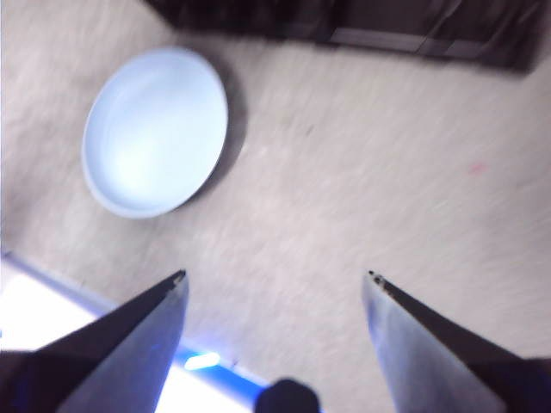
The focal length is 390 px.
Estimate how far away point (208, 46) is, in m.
0.467
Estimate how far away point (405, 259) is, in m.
0.345
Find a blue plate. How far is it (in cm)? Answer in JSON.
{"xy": [156, 129], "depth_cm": 46.8}
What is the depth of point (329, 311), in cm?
36.1
